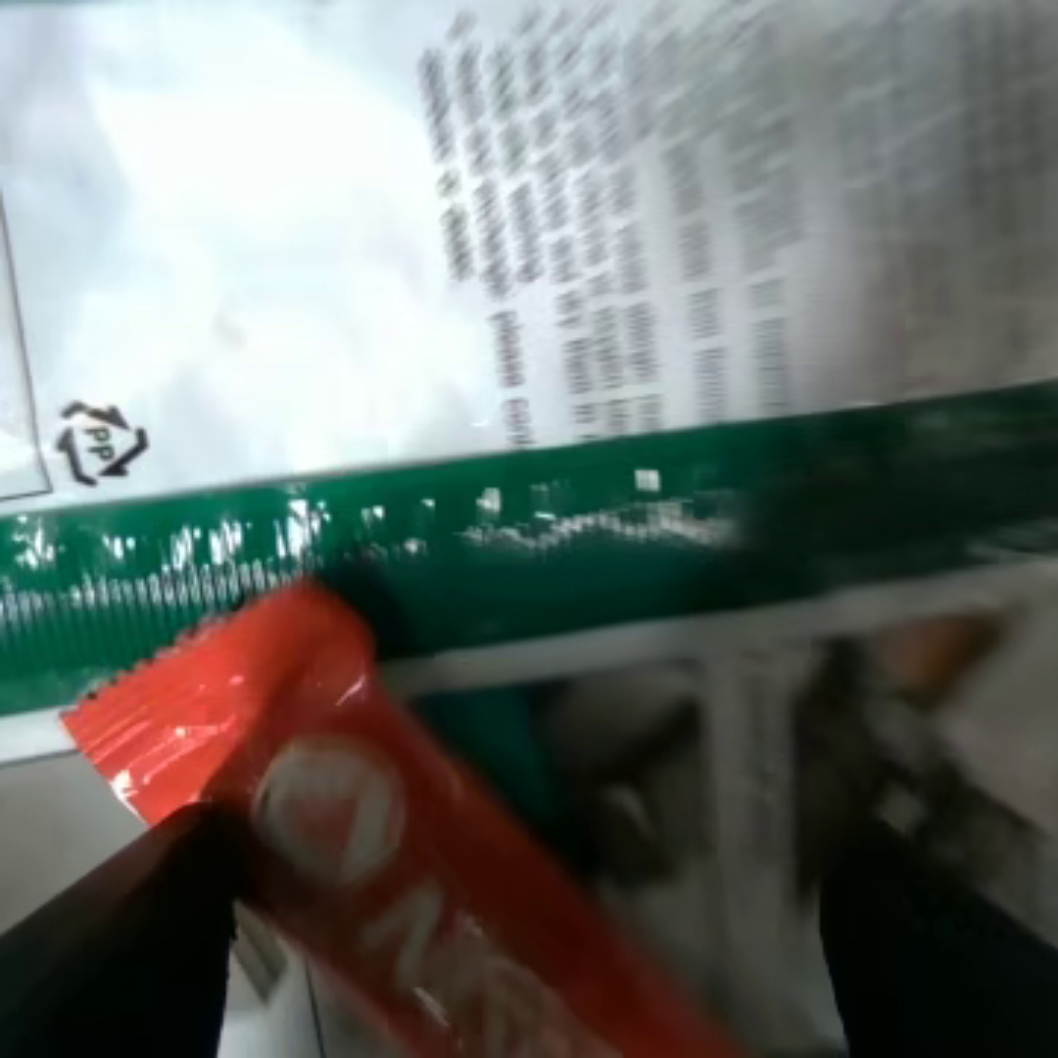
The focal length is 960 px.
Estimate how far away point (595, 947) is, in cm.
10.2
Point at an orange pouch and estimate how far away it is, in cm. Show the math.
Pixel: (407, 883)
Edge pixels: (317, 957), (494, 802)
Span in pixels = sqrt((494 - 317)^2 + (957 - 802)^2) = 235 px
True span: about 2.4 cm
Distance = focal length * true span / span in pixels = 960 * 2.4 / 235 = 9.8 cm
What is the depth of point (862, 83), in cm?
10.4
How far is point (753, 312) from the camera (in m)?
0.103
